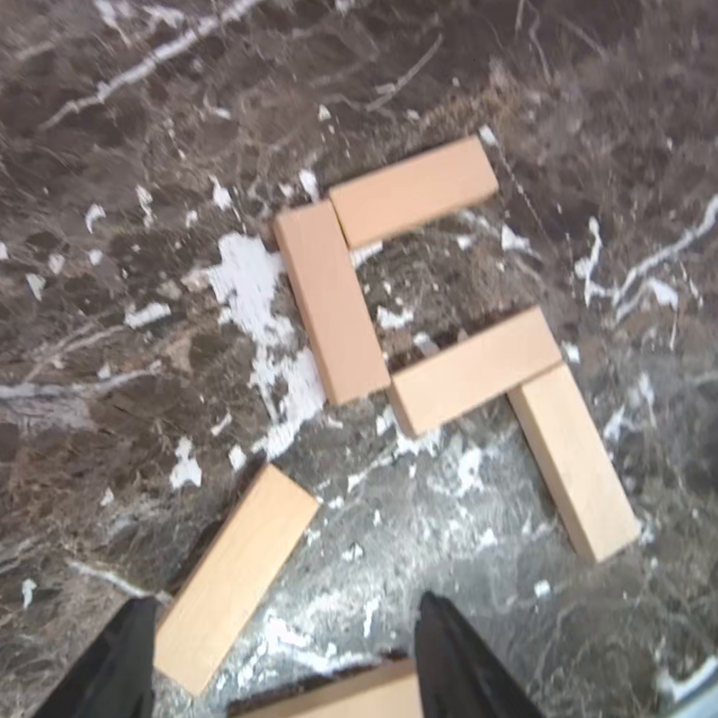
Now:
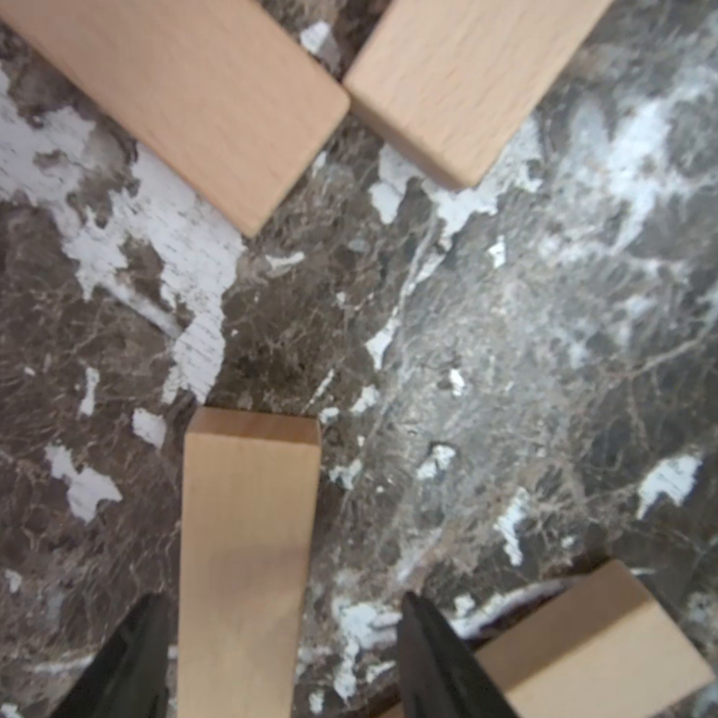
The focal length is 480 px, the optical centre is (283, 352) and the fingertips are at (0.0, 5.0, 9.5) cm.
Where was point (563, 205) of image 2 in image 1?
[440, 467]
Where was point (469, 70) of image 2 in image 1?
[429, 399]
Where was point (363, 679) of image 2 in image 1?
[257, 677]
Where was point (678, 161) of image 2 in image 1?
[482, 476]
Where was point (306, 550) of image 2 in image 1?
[278, 568]
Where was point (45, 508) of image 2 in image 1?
[157, 467]
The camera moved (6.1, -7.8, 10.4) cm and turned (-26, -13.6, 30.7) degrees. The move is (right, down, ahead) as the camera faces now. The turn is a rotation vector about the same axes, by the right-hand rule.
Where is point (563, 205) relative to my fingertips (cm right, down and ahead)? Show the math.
Same point in image 1: (440, 467)
Lens distortion: small, but non-square pixels can throw off triangulation
Depth by eye ~ 9.8 cm
Right of the camera ~ 5.7 cm
Down from the camera ~ -2.8 cm
Offset = (right, down, depth) - fingertips = (5.7, -2.8, 9.8) - (0.0, 5.0, 9.5) = (5.7, -7.8, 0.3) cm
If I closed now, would that point be between the fingertips? no
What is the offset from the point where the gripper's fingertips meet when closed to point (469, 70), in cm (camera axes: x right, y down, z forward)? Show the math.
Same point in image 1: (429, 399)
Lens distortion: small, but non-square pixels can throw off triangulation
Depth by eye ~ 7.8 cm
Right of the camera ~ 3.0 cm
Down from the camera ~ -4.3 cm
Offset = (right, down, depth) - fingertips = (3.0, -4.3, 7.8) - (0.0, 5.0, 9.5) = (3.0, -9.3, -1.7) cm
If I closed now, would that point be between the fingertips? no
